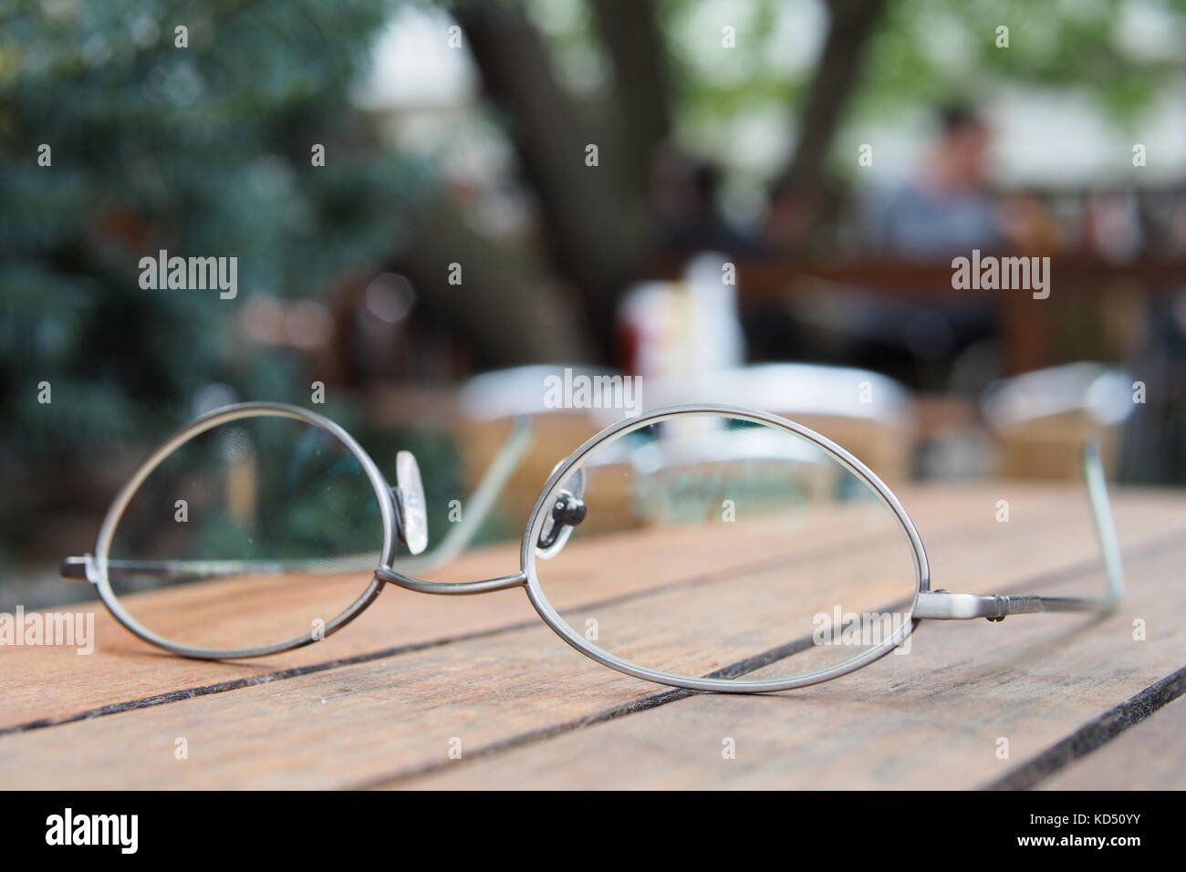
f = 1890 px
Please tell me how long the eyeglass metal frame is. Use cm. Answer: 12.5 cm
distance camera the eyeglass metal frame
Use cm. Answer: 22.0 cm
